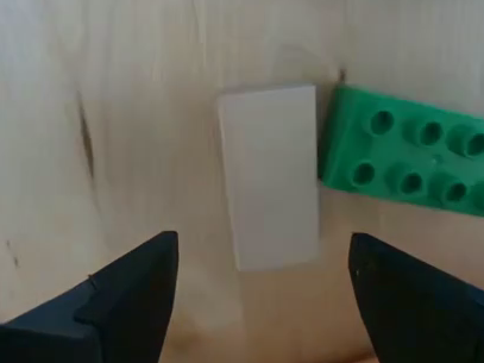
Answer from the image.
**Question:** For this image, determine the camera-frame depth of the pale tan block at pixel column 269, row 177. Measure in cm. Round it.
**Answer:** About 16 centimeters

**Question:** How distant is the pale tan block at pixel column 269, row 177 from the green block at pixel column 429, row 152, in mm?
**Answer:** About 64 millimeters

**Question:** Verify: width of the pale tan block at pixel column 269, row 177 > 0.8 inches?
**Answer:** Yes

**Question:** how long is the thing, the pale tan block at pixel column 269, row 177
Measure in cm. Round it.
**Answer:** About 8 centimeters

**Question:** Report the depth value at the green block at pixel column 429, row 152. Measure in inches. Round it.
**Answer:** About 6 inches

